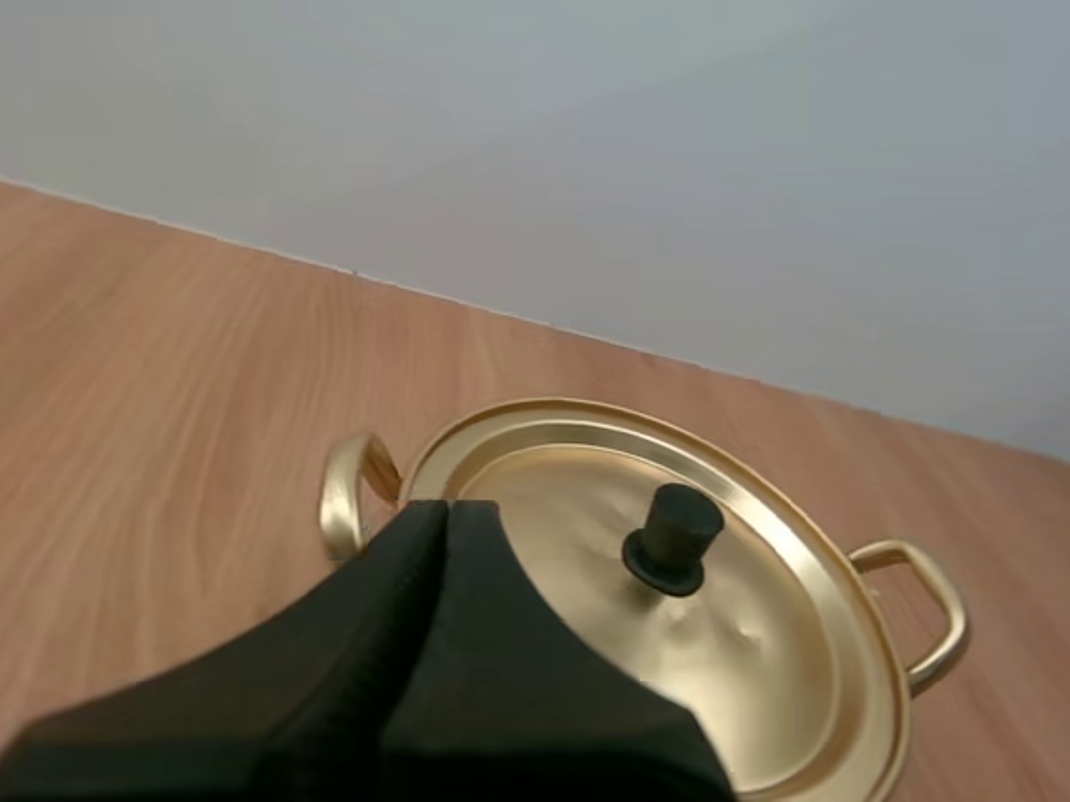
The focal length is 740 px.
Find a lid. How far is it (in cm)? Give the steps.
Location: (776, 651)
Opposite edges: (494, 410), (900, 766)
Apparent span = √((900 − 494)² + (766 − 410)²) = 540 px
Real span ≈ 16.7 cm
Depth = focal length × real span / apparent span = 740 × 16.7 / 540 = 22.9 cm
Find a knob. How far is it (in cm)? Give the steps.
Location: (663, 551)
Opposite edges: (651, 586), (698, 492)
Apparent span = √((698 − 651)² + (586 − 492)²) = 105 px
Real span ≈ 3.2 cm
Depth = focal length × real span / apparent span = 740 × 3.2 / 105 = 22.6 cm
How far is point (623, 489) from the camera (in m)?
0.269
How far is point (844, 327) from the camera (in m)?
0.533
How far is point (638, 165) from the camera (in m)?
0.456
